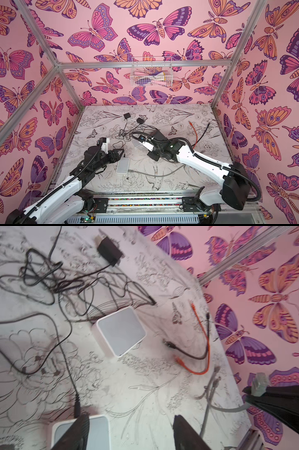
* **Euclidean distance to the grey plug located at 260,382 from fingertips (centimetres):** 15
